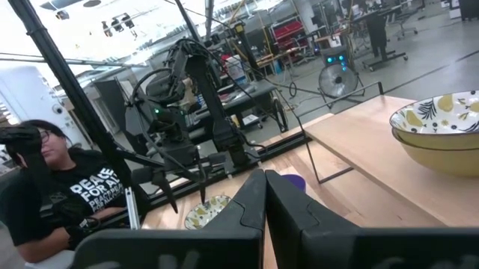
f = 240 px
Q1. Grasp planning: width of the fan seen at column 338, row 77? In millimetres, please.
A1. 466 millimetres

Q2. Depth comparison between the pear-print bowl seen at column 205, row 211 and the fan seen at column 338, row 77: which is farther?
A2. the fan

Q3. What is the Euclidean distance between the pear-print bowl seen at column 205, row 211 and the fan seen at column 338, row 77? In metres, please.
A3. 3.044 metres

